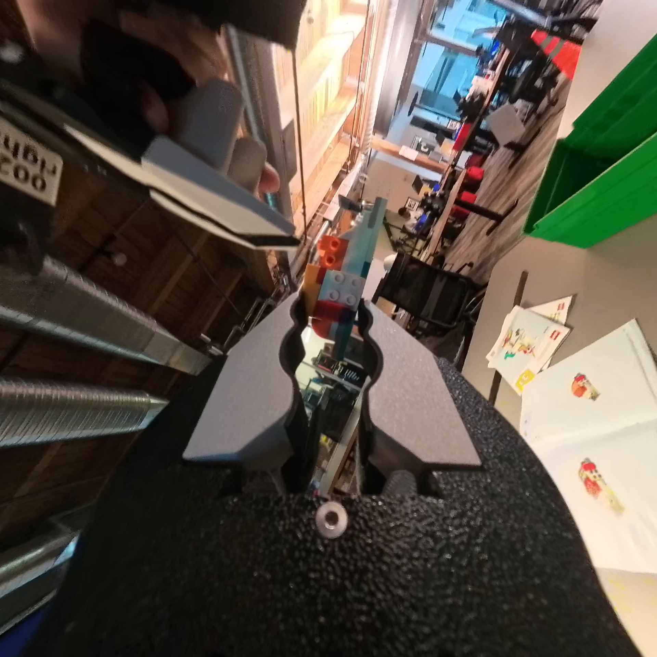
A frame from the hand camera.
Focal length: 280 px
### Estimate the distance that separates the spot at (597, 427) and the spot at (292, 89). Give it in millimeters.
Around 5036 millimeters, point to point.

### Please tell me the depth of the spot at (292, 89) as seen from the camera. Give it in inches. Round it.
It's about 152 inches away.

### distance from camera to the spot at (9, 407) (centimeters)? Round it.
About 165 centimeters.

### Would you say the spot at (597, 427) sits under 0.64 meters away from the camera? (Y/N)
Y

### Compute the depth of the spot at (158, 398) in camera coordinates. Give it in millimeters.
The depth is 3215 millimeters.

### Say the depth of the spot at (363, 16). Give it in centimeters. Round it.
Somewhere near 452 centimeters.

